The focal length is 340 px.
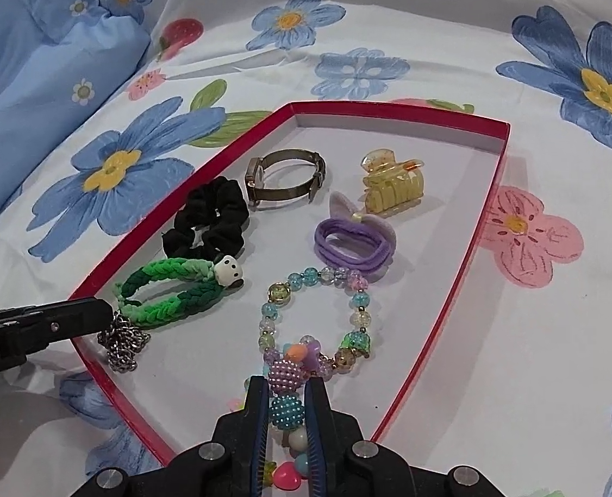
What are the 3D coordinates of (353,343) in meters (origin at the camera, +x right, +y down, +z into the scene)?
(0.022, 0.042, 0.144)

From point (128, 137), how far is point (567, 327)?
491 millimetres

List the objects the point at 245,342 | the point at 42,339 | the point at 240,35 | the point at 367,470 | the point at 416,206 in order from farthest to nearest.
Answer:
1. the point at 240,35
2. the point at 416,206
3. the point at 245,342
4. the point at 42,339
5. the point at 367,470

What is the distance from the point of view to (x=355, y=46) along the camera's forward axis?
363 mm

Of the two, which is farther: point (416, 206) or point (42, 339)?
point (416, 206)

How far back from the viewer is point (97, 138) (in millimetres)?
424

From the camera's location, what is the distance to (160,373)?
16.2cm

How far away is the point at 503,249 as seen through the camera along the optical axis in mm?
168

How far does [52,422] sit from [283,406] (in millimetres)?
129

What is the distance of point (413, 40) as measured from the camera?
34.2 cm

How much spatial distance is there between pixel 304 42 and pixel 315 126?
18.0 centimetres

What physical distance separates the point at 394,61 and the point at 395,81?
3.5 centimetres

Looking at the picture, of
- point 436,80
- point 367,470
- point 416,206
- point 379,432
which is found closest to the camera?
point 367,470

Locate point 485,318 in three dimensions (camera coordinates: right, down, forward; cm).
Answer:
(8.7, 3.0, 14.3)

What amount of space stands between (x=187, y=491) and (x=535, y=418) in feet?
0.448

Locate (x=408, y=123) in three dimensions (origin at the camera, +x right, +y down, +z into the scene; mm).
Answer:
(87, -108, 261)

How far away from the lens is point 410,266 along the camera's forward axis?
0.173 m

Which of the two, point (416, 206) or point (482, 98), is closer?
point (416, 206)

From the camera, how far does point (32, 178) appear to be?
1.374ft

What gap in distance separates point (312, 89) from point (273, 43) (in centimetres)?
12.5

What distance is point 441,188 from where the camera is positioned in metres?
0.211

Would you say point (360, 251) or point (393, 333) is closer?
point (393, 333)

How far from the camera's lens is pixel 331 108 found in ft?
0.982
